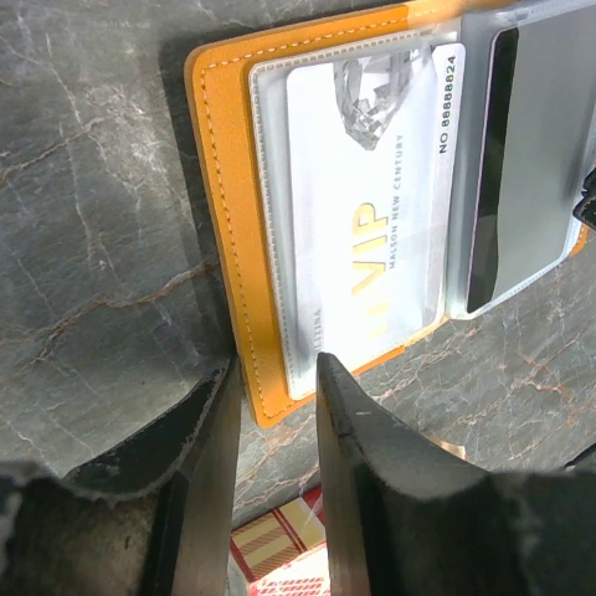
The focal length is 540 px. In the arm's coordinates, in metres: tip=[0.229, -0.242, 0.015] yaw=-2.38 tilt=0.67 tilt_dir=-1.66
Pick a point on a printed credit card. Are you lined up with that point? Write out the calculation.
Printed credit card: pixel (374, 106)
Going straight down, the gripper lands at: (276, 366)
Error right in the image ≈ 0.025 m
Error up in the image ≈ 0.067 m
Image right, in the arm's axes = (cos(yaw), sin(yaw)) = (cos(-2.38), sin(-2.38)) = (-0.724, -0.690)
Image up, in the arm's axes = (-sin(yaw), cos(yaw)) = (0.690, -0.724)
Move = error right * image right + error up * image up = 0.025 * (-0.724, -0.690) + 0.067 * (0.690, -0.724) = (0.028, -0.066) m
Goal = tip + move = (0.229, -0.242) + (0.028, -0.066) = (0.257, -0.308) m
Length of the move = sqrt(0.028^2 + (-0.066)^2) = 0.072 m
Lined up (within 0.02 m)? 0.072 >= 0.02, so no
